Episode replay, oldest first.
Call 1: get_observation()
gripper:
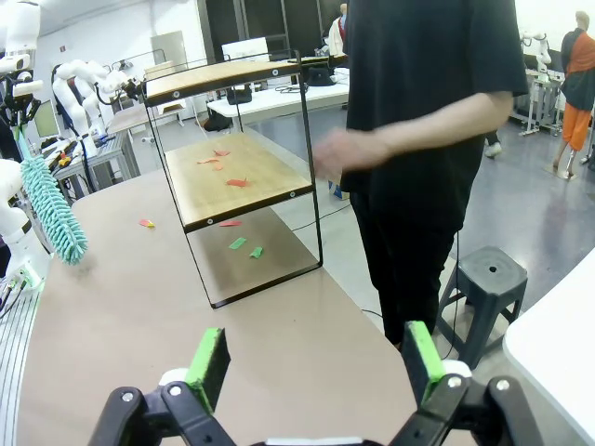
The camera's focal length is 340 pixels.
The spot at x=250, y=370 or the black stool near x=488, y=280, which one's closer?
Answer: The spot at x=250, y=370
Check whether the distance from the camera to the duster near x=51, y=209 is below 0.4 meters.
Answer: No
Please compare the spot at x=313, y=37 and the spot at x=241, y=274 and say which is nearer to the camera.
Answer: The spot at x=241, y=274
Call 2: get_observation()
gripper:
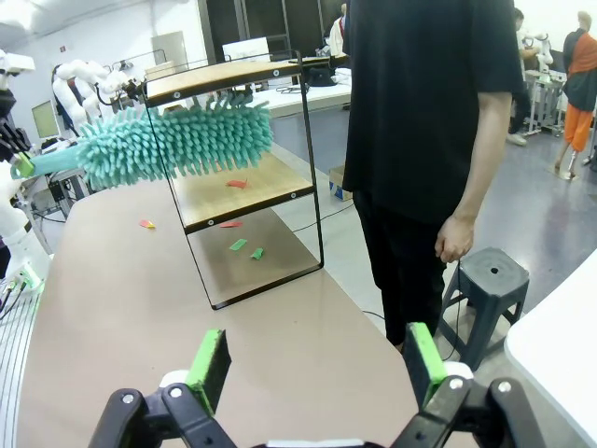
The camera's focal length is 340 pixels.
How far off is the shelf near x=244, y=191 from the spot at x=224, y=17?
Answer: 7.240 meters
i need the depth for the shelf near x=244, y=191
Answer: 0.522 meters
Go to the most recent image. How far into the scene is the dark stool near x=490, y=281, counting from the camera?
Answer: 1.037 meters
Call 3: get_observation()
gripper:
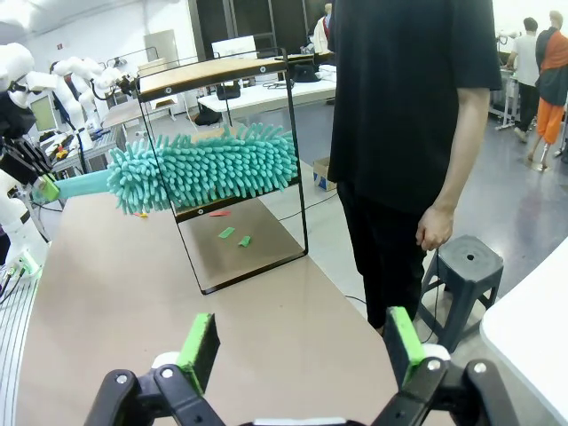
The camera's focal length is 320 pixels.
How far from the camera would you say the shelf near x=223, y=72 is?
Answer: 0.412 meters
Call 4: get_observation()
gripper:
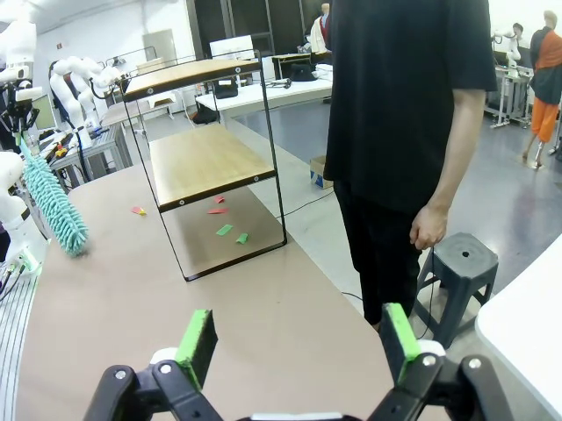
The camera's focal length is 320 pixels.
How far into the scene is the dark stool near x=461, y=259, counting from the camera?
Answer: 1.062 meters
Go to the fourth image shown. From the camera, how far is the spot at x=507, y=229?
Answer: 1.799 meters
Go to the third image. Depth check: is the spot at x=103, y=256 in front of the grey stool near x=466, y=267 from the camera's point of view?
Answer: Yes
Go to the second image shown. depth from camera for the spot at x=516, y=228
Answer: 1.974 meters
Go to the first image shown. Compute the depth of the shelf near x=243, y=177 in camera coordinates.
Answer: 0.565 meters
